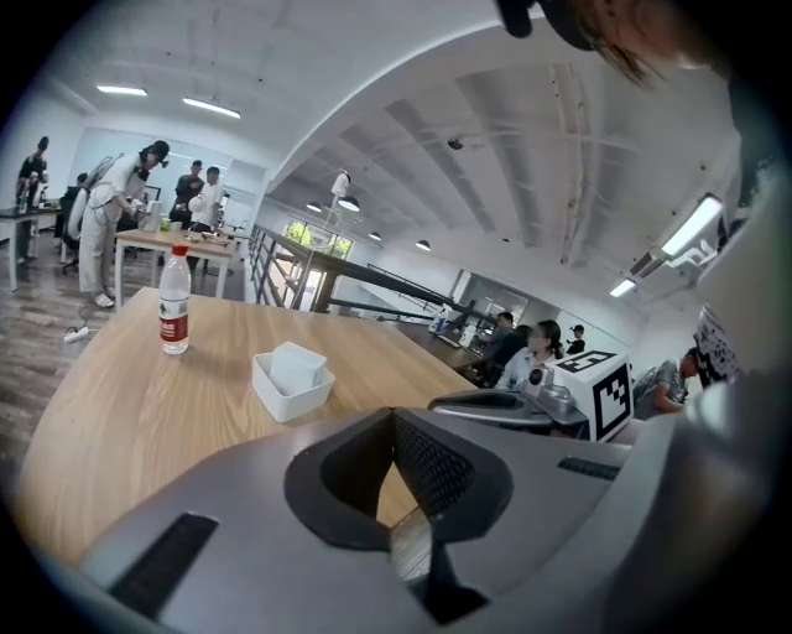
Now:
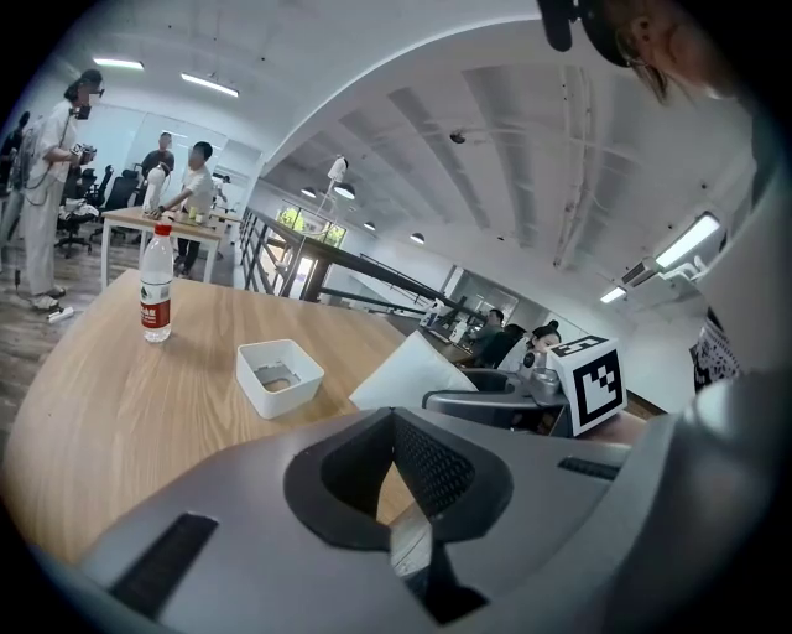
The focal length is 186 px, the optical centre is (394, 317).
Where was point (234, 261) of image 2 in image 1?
[245, 277]
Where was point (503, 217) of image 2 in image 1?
[506, 218]
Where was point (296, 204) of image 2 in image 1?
[302, 219]
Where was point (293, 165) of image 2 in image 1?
[298, 181]
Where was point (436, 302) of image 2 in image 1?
[444, 307]
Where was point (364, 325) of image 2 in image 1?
[374, 333]
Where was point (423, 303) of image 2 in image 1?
[432, 310]
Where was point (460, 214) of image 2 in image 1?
[464, 219]
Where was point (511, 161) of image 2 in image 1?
[510, 162]
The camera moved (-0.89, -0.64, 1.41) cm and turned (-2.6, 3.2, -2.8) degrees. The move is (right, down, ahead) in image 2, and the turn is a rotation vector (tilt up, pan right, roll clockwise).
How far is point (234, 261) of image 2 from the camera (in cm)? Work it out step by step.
Same point in image 1: (245, 277)
Lens distortion: too large to triangulate
Depth ≈ 255.1 cm
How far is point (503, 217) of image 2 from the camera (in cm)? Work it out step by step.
Same point in image 1: (506, 218)
Lens distortion: too large to triangulate
Depth ≈ 390.1 cm
